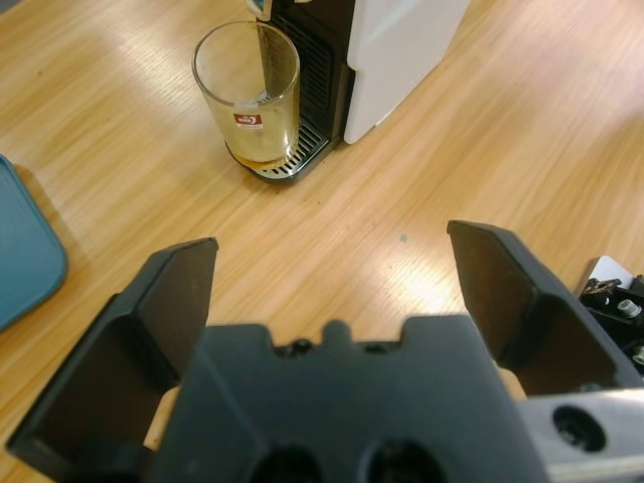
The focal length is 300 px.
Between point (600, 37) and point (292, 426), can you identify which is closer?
point (292, 426)

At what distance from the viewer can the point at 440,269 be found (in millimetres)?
296

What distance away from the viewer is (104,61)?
315 millimetres

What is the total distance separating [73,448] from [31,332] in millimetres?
279

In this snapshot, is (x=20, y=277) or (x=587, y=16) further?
(x=587, y=16)

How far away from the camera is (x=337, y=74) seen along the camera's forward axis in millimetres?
218

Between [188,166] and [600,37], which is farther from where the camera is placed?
[600,37]

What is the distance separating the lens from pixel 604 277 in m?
0.300

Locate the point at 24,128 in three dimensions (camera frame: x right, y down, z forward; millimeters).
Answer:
(-305, -133, 289)

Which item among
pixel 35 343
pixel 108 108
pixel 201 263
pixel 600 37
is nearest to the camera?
pixel 201 263

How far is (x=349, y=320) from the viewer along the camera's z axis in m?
0.276

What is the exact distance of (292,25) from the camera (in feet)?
0.686

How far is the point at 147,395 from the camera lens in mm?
80

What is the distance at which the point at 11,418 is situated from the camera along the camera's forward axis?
228 millimetres

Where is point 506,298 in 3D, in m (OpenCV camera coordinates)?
(0.049, 0.010, 0.082)

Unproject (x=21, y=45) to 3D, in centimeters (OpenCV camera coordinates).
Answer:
(-34.4, -24.1, 31.1)

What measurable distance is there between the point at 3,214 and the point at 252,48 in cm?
27.0

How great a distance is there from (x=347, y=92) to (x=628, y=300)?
31.1 centimetres

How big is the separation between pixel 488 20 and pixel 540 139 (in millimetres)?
184

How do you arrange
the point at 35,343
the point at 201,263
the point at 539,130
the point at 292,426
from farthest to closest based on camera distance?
the point at 539,130
the point at 35,343
the point at 201,263
the point at 292,426

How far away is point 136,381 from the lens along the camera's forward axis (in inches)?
3.01

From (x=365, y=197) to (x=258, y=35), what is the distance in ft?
0.530

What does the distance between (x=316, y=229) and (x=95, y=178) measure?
0.713 ft
